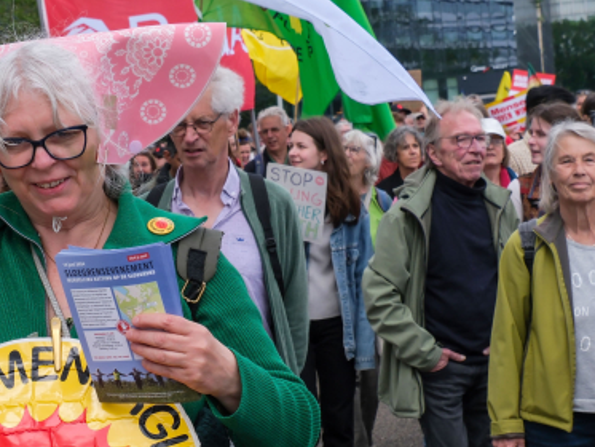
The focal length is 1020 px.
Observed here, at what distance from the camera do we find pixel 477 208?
182 inches

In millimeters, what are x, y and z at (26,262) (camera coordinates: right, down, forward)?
(-515, 74, 1913)

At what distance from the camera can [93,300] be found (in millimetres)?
1513

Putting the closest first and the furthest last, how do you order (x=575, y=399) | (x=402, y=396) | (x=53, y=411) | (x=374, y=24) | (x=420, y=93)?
(x=53, y=411) < (x=420, y=93) < (x=575, y=399) < (x=402, y=396) < (x=374, y=24)

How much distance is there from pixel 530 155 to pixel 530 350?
11.3 ft

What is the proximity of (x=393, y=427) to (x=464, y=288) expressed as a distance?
118 inches

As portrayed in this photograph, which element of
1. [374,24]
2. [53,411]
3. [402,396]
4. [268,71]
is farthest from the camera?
[374,24]

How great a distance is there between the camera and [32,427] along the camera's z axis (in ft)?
5.58

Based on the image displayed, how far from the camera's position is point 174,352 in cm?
156

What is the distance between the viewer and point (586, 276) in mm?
3761

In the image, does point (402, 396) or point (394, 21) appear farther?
point (394, 21)

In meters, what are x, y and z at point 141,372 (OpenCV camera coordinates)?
(-0.25, 0.24, 1.60)

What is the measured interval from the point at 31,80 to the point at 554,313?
2.43 metres

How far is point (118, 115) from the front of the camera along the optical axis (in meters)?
2.06

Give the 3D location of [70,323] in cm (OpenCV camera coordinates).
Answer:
(-42, 18, 186)

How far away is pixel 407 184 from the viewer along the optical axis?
15.3ft

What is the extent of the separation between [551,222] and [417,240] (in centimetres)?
80

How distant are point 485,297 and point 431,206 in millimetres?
470

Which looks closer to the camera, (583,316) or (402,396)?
(583,316)

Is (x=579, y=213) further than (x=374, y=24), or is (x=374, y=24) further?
(x=374, y=24)

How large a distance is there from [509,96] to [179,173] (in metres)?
9.06

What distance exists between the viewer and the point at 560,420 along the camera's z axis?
12.0 feet

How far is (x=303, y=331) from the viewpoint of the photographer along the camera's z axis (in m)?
4.03
